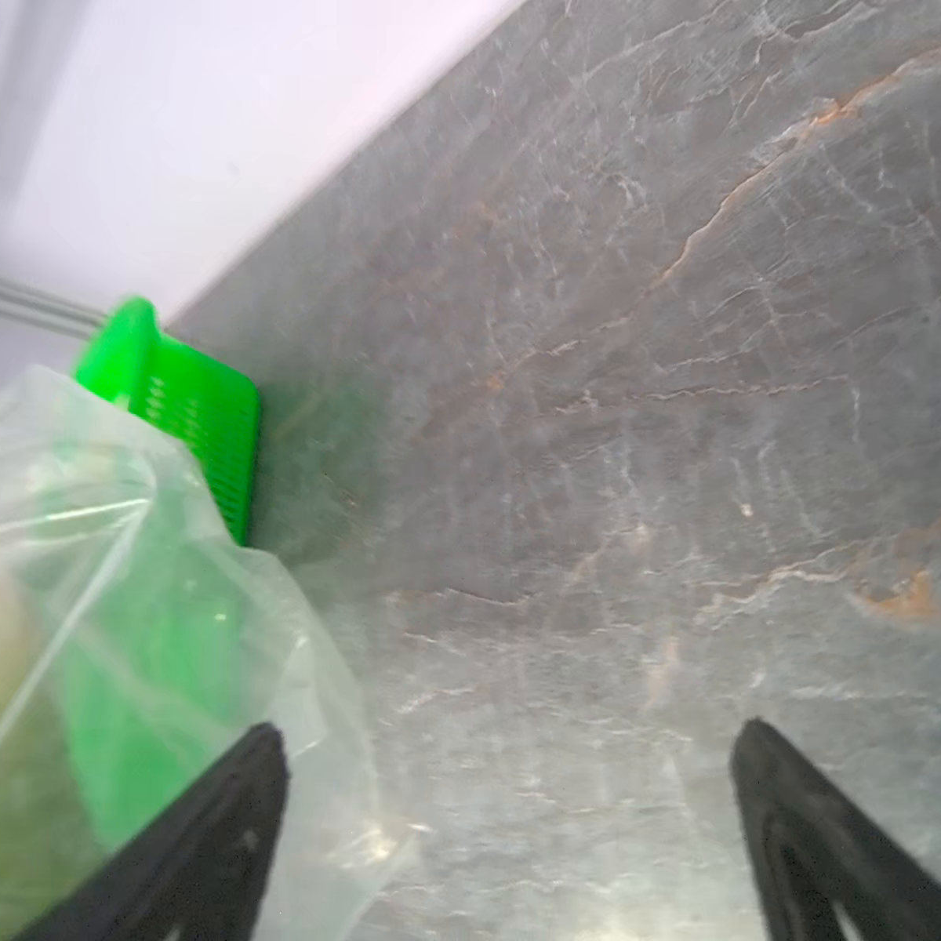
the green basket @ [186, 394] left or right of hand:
left
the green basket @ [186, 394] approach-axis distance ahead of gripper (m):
0.293
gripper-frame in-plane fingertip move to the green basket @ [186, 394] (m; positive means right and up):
[-0.233, -0.043]
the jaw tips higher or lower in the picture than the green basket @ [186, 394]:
lower
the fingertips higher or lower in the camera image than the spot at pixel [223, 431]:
lower
